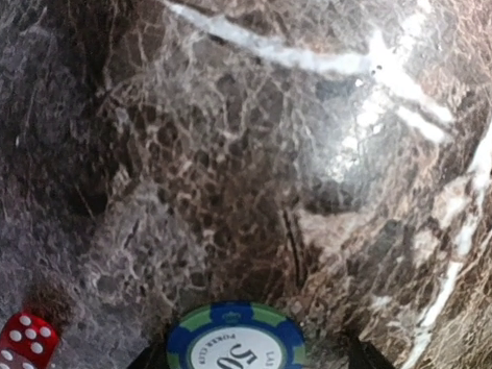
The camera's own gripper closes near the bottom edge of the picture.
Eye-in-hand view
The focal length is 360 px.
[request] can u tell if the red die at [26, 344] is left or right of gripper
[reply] Left!
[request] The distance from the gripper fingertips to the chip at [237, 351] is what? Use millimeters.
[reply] Approximately 8mm.
